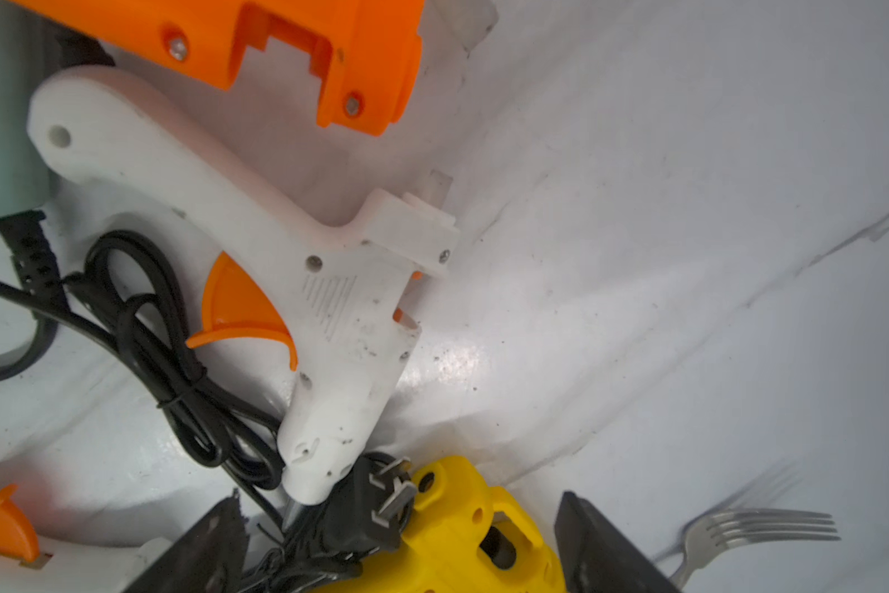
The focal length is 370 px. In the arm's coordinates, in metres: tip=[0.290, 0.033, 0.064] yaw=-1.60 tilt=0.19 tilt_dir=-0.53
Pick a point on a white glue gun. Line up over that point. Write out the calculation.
White glue gun: at (313, 285)
Where the gripper would land: (396, 403)
Gap right in the image ≈ -0.025 m
Gap up in the image ≈ 0.050 m
Image right, in the arm's axes = (cos(yaw), sin(yaw)) = (cos(-1.60), sin(-1.60)) = (-0.029, -1.000)
Image up, in the arm's axes = (-sin(yaw), cos(yaw)) = (1.000, -0.029)
Move = gap right × image right + gap up × image up = -0.025 × (-0.029, -1.000) + 0.050 × (1.000, -0.029) = (0.051, 0.024) m
Goal = tip + move = (0.290, 0.033) + (0.051, 0.024) = (0.341, 0.057) m
Distance to move = √(0.051² + 0.024²) = 0.056 m
Lined up before moving (within 0.02 m)? 0.056 ≥ 0.02, so no
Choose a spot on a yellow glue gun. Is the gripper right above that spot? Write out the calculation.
Yellow glue gun: at (473, 557)
Where the gripper would land: (396, 403)
Gap right in the image ≈ 0.026 m
Gap up in the image ≈ -0.045 m
Image right, in the arm's axes = (cos(yaw), sin(yaw)) = (cos(-1.60), sin(-1.60)) = (-0.029, -1.000)
Image up, in the arm's axes = (-sin(yaw), cos(yaw)) = (1.000, -0.029)
Move = gap right × image right + gap up × image up = 0.026 × (-0.029, -1.000) + (-0.045) × (1.000, -0.029) = (-0.046, -0.025) m
Goal = tip + move = (0.290, 0.033) + (-0.046, -0.025) = (0.244, 0.008) m
Distance to move = √((-0.046)² + (-0.025)²) = 0.052 m
Lined up (within 0.02 m)? 0.052 ≥ 0.02, so no
